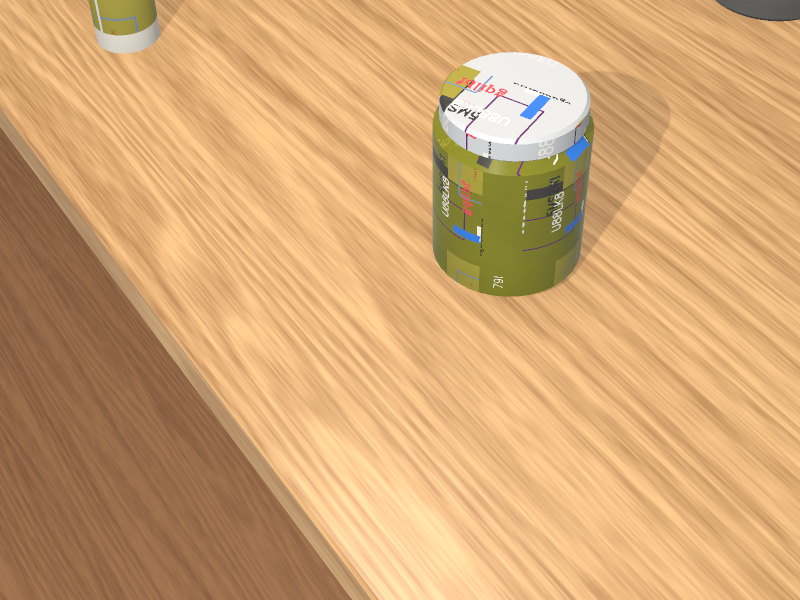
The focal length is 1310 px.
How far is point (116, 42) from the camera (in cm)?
91.8
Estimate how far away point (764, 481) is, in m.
0.656
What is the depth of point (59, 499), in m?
1.544
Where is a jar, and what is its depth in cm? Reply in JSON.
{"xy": [510, 173], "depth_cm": 67.8}
